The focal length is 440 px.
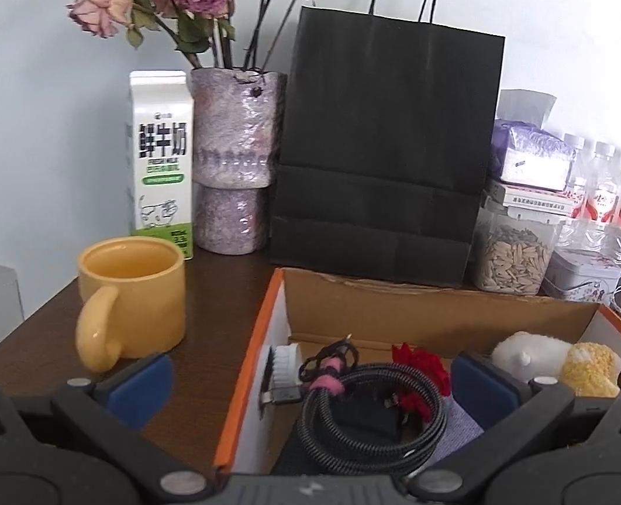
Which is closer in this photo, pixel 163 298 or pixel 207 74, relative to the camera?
pixel 163 298

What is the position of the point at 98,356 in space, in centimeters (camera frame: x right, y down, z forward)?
(-15.3, 7.5, 28.2)

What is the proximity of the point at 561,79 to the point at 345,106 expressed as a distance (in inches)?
13.72

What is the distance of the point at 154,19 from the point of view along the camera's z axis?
0.433 metres

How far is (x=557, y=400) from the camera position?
8.1 cm

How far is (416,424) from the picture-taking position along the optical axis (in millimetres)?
262

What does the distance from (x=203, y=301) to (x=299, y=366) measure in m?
0.175

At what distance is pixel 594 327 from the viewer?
36.5 cm

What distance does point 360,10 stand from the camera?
539 mm

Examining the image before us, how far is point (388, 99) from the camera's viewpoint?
0.488 metres

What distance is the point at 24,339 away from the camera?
33.4cm

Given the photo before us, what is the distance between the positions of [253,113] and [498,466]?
19.30 inches

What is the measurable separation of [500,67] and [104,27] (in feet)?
1.447

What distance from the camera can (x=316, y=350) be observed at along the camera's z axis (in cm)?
38.1

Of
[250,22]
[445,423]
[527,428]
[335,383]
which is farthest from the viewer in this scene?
[250,22]

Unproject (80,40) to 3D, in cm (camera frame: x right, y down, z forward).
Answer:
(-37.9, -34.7, 58.5)

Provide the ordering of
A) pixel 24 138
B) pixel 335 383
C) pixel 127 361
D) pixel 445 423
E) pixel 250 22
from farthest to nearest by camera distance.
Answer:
pixel 24 138 → pixel 250 22 → pixel 127 361 → pixel 335 383 → pixel 445 423

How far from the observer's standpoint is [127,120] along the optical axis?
0.468m

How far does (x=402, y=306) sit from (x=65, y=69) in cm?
64.8

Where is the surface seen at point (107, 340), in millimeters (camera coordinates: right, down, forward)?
(-161, 70, 315)

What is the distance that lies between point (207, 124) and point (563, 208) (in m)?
0.438

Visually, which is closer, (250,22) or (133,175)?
(133,175)

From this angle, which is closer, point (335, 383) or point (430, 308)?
point (335, 383)
